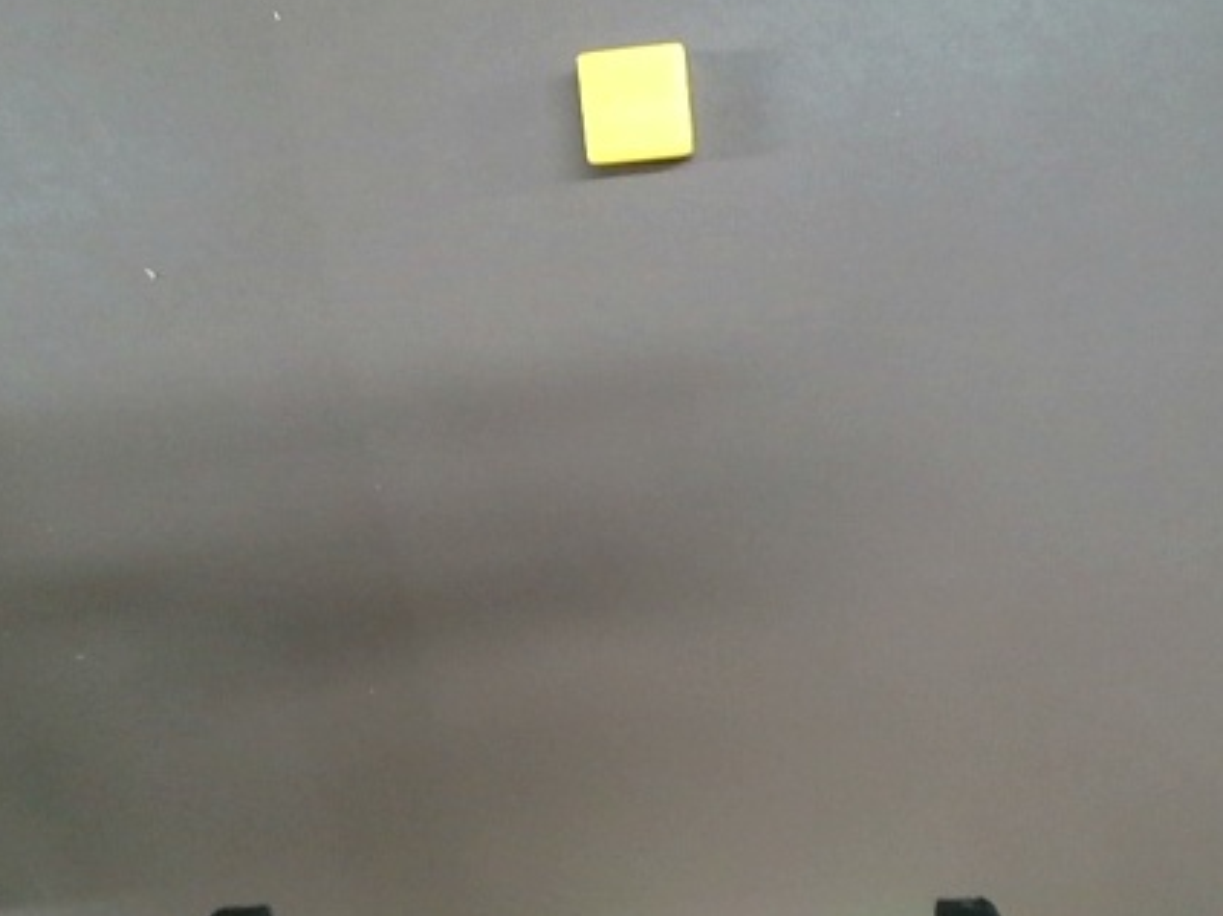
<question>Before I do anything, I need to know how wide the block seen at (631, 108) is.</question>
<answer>5 centimetres</answer>
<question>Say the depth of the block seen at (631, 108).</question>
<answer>53 centimetres</answer>
